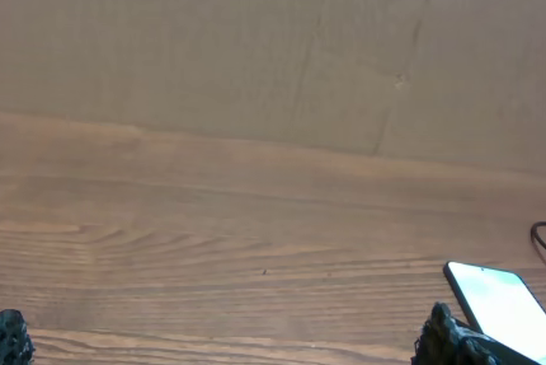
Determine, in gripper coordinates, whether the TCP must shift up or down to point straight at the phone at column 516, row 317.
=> Down.
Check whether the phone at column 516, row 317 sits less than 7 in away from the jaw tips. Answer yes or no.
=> No.
